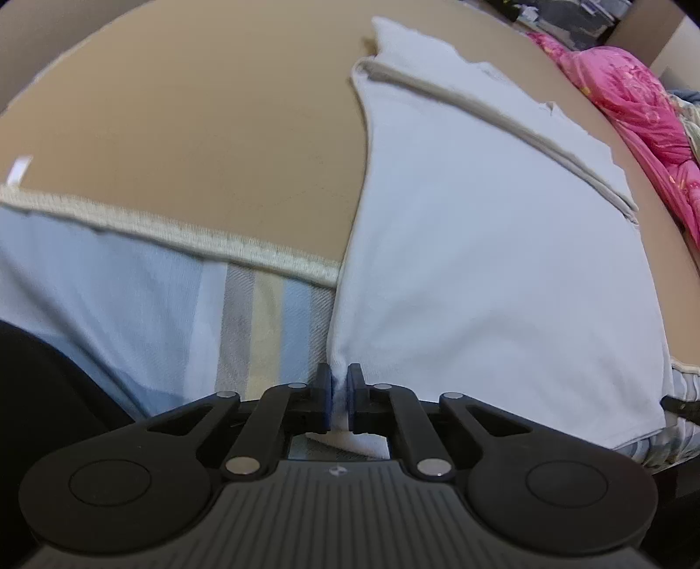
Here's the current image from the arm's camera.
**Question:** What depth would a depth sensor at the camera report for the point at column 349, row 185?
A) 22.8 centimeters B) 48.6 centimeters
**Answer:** A)

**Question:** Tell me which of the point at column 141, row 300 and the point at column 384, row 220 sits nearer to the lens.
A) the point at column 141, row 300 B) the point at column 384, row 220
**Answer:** A)

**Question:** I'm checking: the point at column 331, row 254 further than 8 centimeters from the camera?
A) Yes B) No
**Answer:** A)

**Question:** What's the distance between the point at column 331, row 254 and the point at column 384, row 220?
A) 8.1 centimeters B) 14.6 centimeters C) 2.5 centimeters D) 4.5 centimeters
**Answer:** D)

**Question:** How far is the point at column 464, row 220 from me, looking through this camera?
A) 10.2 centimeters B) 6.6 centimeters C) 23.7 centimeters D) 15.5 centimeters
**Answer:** C)

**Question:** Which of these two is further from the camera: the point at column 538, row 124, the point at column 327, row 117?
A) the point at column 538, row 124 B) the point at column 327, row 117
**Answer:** A)

